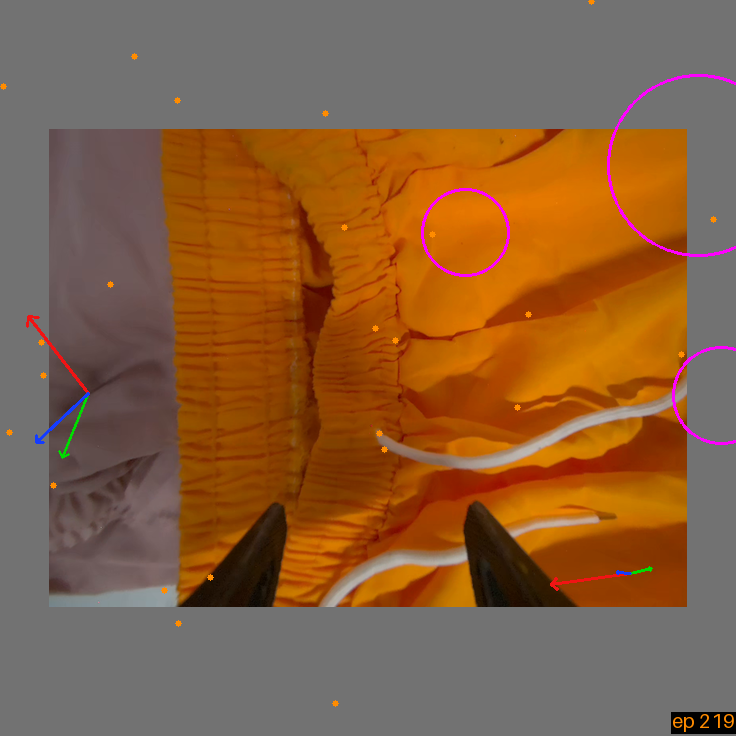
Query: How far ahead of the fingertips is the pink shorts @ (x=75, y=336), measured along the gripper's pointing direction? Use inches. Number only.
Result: 1.4
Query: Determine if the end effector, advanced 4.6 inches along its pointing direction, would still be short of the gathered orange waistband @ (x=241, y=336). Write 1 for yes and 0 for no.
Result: 0
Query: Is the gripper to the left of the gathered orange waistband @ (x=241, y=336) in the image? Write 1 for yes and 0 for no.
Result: 0
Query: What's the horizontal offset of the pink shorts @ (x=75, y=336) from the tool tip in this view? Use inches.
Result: left by 4.4
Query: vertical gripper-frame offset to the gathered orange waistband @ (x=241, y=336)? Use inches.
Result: up by 1.7
